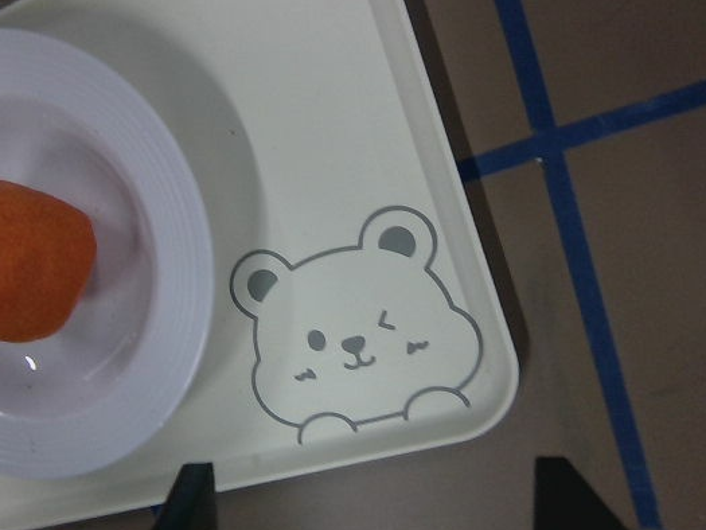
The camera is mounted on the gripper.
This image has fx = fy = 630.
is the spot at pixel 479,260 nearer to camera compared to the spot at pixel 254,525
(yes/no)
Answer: Yes
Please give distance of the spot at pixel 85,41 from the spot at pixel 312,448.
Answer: 23.1 cm
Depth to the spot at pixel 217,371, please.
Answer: 31.7 cm
